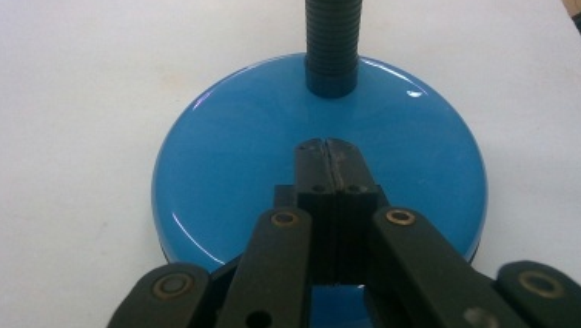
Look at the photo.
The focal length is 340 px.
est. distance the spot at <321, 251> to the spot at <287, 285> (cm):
3.0
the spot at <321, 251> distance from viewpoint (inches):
3.4
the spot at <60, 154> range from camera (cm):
17.7
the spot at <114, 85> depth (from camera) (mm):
209
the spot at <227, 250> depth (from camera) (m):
0.114
